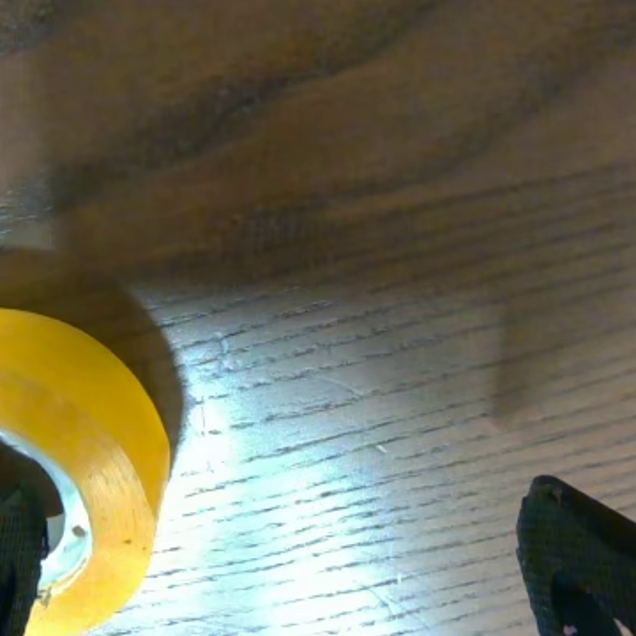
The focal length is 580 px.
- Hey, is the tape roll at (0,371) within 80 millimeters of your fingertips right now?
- yes
